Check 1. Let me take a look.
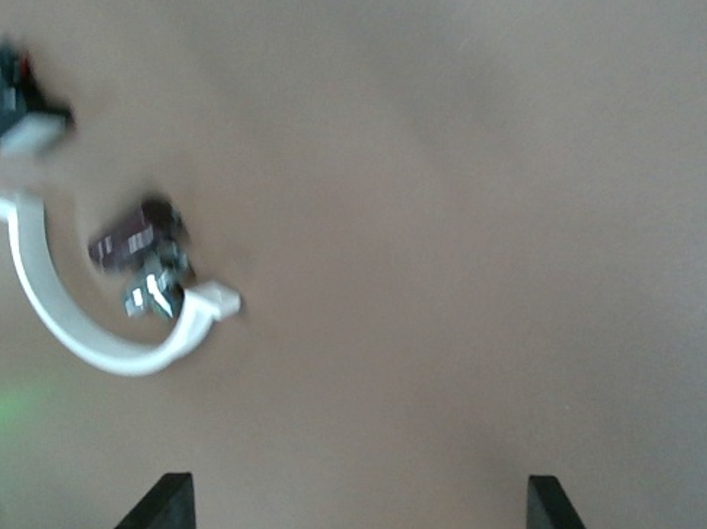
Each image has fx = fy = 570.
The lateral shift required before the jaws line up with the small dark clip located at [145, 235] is 0.148 metres to the left.
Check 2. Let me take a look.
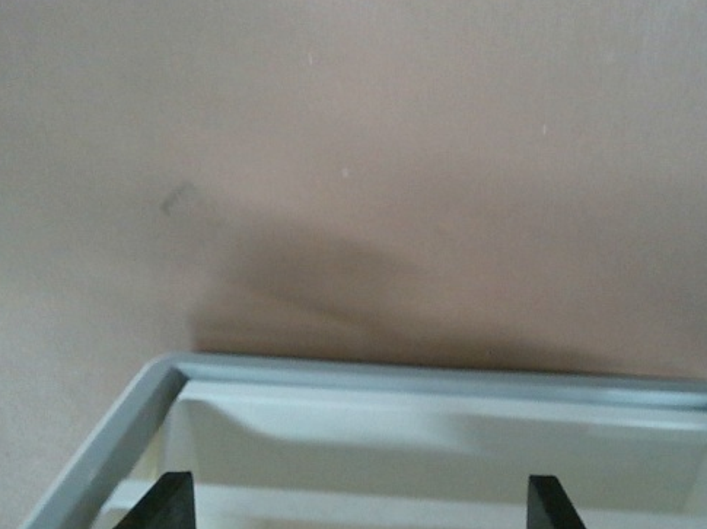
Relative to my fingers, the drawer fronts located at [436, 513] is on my right.
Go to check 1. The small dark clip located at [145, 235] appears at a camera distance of 0.353 metres.
